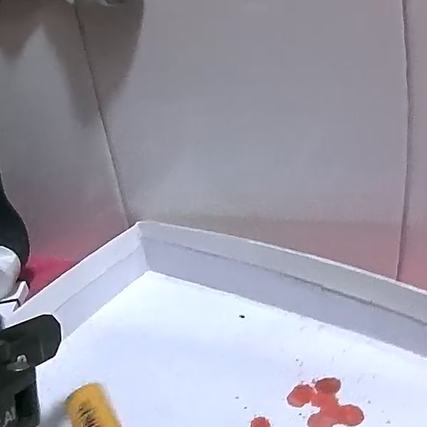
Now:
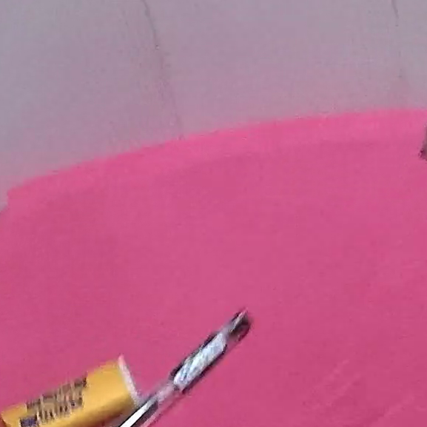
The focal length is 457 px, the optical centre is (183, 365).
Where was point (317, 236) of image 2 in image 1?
out of view
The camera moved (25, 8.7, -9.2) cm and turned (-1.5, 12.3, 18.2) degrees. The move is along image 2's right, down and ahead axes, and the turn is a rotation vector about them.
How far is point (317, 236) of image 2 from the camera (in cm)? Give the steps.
In image 1: out of view, so can't triangulate
Estimated depth ~ 22.1 cm
